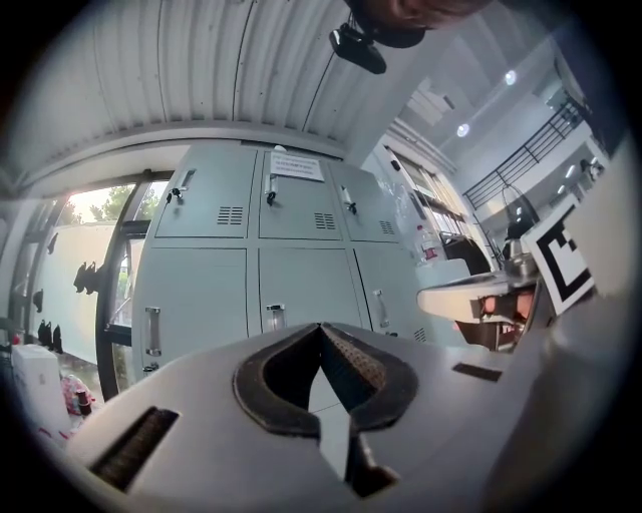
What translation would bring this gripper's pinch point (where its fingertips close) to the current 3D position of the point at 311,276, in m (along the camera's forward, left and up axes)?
(0.286, 0.028, -0.009)

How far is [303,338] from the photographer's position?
8.7cm

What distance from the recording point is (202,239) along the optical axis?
0.33 meters

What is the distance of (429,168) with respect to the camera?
4096 mm

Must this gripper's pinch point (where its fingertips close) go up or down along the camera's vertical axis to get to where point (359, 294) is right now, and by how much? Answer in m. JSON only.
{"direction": "down", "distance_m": 0.067}

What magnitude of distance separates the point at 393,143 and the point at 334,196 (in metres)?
4.32

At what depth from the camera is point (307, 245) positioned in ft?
1.41

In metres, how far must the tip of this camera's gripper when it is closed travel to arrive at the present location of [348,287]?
0.32

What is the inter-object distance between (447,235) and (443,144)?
4280mm

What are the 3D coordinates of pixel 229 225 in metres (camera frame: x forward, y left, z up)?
(0.371, 0.241, 0.072)

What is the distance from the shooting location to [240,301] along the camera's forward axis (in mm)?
310

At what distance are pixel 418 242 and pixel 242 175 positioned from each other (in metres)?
0.85

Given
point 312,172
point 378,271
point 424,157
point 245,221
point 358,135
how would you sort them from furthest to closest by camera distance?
point 424,157 → point 358,135 → point 312,172 → point 378,271 → point 245,221

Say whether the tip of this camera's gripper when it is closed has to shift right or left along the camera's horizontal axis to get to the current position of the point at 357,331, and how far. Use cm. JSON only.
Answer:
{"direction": "right", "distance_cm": 1.8}

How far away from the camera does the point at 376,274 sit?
47.4 cm

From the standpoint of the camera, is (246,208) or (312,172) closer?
(246,208)

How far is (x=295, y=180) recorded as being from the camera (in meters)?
0.53

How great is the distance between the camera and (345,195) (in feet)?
1.92

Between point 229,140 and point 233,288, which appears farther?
point 229,140

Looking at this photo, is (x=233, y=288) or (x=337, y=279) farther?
(x=337, y=279)

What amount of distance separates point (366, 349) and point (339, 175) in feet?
2.28

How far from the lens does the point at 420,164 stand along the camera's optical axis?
394.2 cm

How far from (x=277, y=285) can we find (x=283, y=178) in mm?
380

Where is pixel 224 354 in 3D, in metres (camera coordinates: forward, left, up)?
(0.062, 0.049, -0.053)

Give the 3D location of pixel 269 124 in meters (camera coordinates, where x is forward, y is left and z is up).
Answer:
(1.205, 0.494, 1.283)

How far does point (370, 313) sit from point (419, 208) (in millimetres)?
1988

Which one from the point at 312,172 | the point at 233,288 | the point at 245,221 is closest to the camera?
the point at 233,288
